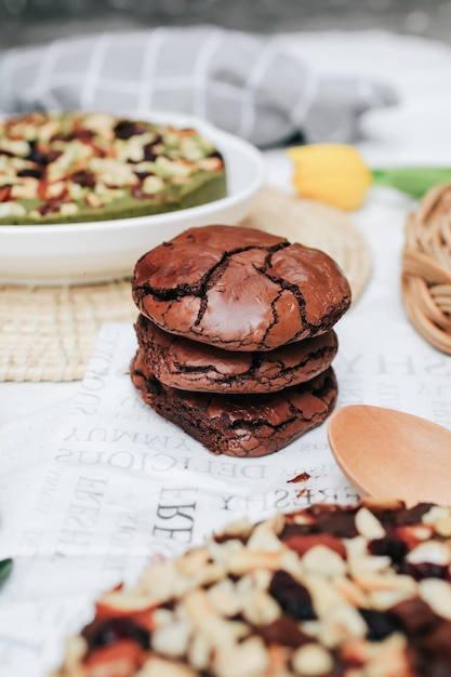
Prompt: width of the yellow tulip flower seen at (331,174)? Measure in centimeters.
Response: 3.5 centimeters

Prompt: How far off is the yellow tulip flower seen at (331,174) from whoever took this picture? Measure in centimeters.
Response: 68.7 centimeters

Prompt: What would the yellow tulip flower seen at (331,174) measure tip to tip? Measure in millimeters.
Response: 50 millimeters

